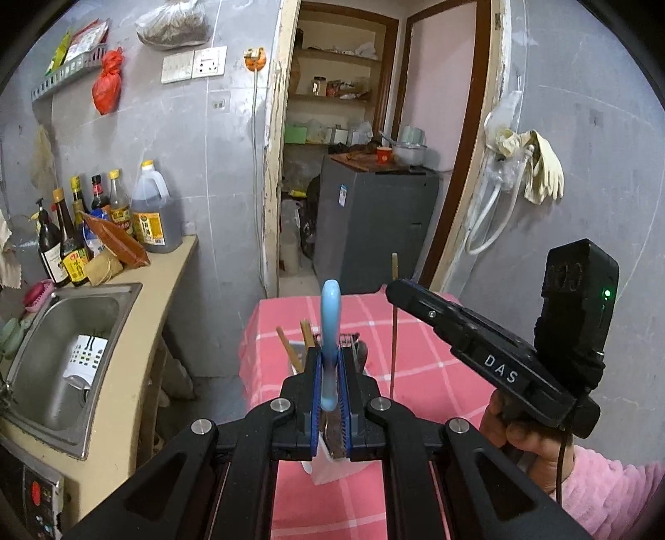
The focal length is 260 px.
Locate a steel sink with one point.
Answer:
(57, 348)

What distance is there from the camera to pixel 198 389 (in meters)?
1.057

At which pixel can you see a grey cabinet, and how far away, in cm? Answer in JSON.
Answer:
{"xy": [374, 224], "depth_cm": 121.9}

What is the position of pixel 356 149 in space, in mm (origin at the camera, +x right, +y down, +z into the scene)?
(172, -857, 1395)

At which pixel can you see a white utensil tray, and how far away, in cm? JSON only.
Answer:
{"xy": [328, 470], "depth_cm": 18.1}

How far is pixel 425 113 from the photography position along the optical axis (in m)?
1.206

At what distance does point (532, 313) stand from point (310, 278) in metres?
1.455

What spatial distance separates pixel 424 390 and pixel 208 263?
70.8cm

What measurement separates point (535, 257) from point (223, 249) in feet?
3.416

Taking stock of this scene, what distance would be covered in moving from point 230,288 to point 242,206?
297 millimetres

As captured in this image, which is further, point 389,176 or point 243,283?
point 389,176

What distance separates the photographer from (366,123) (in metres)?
1.652

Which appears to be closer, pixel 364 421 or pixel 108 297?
pixel 364 421

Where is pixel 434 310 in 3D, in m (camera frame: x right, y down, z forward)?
(0.067, 0.013, 0.154)

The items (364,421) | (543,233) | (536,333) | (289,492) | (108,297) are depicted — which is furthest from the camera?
(543,233)

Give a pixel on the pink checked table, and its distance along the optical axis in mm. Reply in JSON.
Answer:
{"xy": [415, 366], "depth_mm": 410}

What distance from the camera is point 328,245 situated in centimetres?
149.3

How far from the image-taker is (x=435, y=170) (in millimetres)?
1228

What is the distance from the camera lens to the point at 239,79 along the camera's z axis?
0.447 meters

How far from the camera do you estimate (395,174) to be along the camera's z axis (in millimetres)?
1085

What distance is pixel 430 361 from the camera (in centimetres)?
41.7

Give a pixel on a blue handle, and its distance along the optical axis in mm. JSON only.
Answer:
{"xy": [330, 320], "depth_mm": 113}
